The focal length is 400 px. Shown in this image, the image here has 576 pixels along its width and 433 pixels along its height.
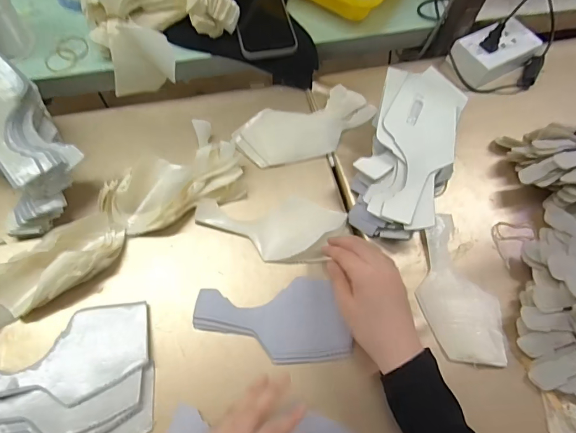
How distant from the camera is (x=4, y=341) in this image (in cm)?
41.5

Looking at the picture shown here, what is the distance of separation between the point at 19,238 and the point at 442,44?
650mm

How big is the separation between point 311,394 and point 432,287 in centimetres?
18.6

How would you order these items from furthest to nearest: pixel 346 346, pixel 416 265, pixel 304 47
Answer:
pixel 304 47
pixel 416 265
pixel 346 346

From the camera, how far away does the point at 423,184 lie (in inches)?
19.51

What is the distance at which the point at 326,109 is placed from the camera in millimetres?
584

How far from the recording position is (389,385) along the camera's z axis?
39.2 centimetres

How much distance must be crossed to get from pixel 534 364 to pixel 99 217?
53.1 cm

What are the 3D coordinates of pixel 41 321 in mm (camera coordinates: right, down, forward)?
(-271, 115, 428)

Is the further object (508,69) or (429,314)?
(508,69)

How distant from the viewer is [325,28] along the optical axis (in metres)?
0.634

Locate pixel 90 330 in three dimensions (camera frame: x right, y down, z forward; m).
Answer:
(-0.212, 0.123, 0.420)

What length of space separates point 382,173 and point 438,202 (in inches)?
3.69

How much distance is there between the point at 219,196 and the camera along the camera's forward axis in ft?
1.626

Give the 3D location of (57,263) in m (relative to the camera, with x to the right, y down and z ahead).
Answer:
(-0.245, 0.050, 0.417)

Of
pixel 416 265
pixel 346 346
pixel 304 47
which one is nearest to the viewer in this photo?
pixel 346 346

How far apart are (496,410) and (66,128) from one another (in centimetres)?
61.0

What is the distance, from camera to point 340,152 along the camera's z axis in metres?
0.552

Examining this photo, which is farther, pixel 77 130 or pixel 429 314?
pixel 77 130

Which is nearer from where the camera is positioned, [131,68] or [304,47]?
[131,68]

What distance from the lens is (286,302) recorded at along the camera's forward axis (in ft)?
1.517

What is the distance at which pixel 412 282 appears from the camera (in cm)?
48.1

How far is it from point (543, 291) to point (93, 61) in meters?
0.639
